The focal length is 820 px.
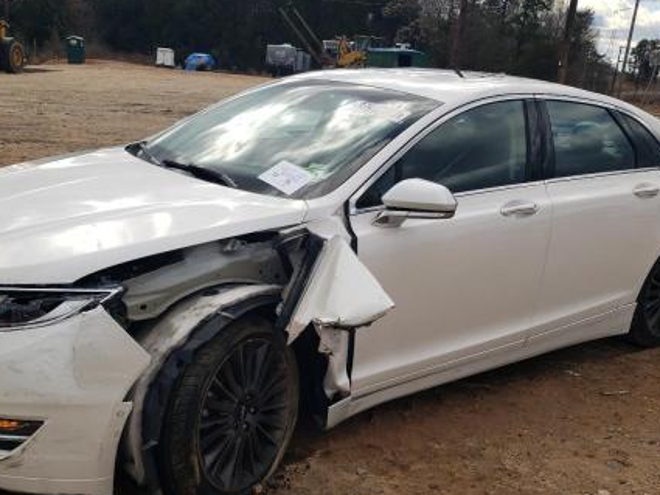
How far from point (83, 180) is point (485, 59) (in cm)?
5744

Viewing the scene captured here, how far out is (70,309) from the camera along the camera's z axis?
8.76ft

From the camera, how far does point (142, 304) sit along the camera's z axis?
2.85m

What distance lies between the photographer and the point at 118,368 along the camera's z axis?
2.69 metres

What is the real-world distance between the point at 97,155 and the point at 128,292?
1.55 meters

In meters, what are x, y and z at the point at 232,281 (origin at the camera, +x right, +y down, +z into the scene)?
(-0.37, 0.13, 3.11)

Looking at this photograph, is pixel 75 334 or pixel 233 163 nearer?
pixel 75 334

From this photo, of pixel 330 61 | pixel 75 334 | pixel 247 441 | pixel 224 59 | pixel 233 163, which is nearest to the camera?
pixel 75 334

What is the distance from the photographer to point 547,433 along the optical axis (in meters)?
4.05

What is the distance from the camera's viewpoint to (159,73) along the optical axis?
146 feet

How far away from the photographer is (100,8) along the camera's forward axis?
70.4 m

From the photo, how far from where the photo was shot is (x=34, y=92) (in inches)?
897

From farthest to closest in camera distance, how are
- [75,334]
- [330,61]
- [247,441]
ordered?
[330,61]
[247,441]
[75,334]

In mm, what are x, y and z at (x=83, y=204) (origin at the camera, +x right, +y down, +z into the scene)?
(-964, -169, 3204)

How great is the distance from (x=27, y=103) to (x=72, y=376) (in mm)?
17956

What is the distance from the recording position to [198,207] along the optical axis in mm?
3201

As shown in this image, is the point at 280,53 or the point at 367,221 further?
the point at 280,53

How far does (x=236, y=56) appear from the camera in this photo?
233 ft

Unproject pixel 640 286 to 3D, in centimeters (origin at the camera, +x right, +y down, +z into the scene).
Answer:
(183, 23, 491)

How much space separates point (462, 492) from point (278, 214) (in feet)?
4.57

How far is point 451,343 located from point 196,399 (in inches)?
56.6

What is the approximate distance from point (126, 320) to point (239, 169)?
1.10 m
